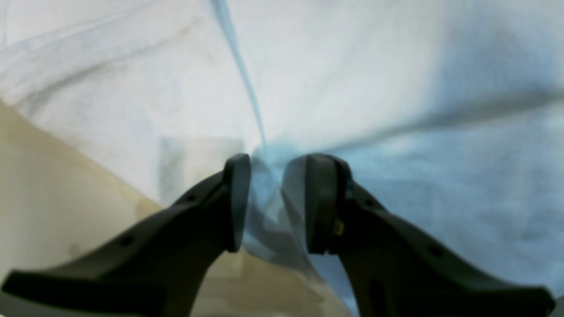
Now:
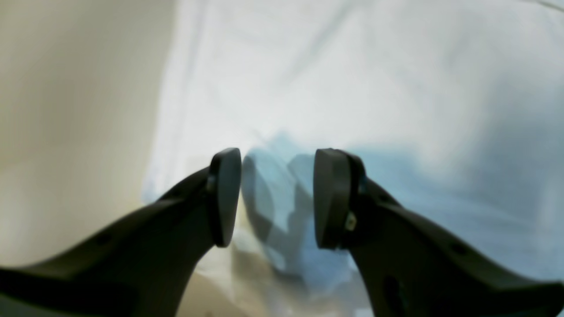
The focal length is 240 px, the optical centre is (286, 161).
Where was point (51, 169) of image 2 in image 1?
out of view
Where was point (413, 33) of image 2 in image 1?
out of view
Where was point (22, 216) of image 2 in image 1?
out of view
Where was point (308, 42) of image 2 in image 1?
out of view
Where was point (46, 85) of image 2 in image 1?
out of view
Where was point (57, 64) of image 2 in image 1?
out of view
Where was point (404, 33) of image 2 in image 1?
out of view
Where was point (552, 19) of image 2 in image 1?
out of view
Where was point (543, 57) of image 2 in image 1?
out of view
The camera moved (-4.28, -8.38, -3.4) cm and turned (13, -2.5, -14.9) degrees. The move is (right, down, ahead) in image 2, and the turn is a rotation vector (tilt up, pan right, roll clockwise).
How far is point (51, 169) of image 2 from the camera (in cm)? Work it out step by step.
Same point in image 1: out of view, so can't triangulate
Depth by eye: about 17.9 cm
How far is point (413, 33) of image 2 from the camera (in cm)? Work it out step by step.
Same point in image 1: out of view, so can't triangulate
Depth by eye: about 13.3 cm
